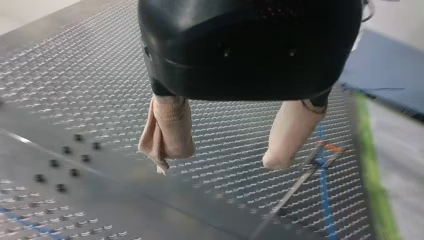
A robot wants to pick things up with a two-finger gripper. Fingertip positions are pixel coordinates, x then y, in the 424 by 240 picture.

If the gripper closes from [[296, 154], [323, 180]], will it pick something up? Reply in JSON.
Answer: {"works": true}

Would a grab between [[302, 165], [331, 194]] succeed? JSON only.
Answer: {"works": false, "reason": "finger_hits_object"}

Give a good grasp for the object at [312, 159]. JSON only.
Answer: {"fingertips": [[301, 154], [326, 174]]}

